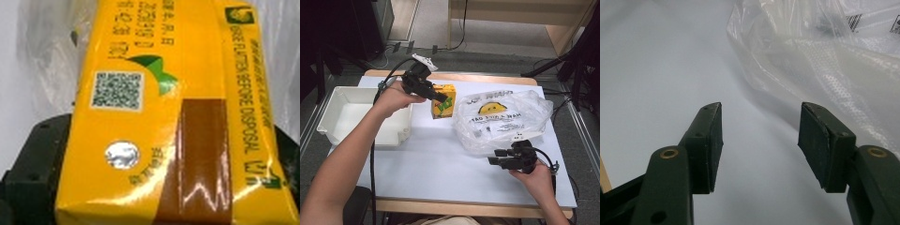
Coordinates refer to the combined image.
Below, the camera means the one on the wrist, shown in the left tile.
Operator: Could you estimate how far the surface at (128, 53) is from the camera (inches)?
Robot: 3.5
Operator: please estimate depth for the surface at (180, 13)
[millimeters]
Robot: 100
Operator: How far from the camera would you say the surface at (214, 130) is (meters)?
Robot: 0.080
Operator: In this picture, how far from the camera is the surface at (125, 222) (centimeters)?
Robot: 6.9
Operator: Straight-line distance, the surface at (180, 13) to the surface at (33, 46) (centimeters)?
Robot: 19.6
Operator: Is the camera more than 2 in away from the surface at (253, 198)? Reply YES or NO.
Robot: YES
